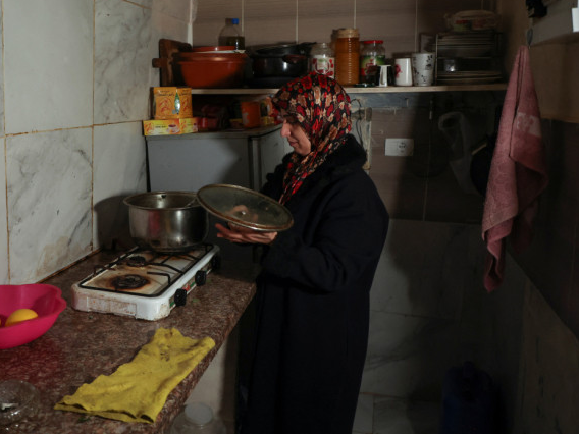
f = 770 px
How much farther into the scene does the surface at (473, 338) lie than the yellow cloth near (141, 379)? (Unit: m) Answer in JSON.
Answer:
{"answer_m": 1.34}
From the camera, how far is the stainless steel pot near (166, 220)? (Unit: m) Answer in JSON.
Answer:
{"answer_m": 2.24}
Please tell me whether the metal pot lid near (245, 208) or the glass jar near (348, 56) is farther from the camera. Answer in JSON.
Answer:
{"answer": "glass jar"}
